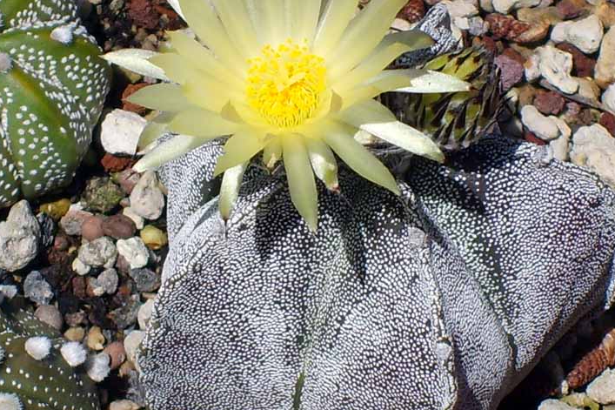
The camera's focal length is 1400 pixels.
How wide is the flower center, for grasping purposes? Give it in millimetres. A rough figure will do. 12mm
Report the depth value at the flower center. Give it in millimetres. A rough figure will do. 186mm
Ranking the yellow flower and the gray stone at (12,238) by distance from the camera, which comes out farther? The gray stone
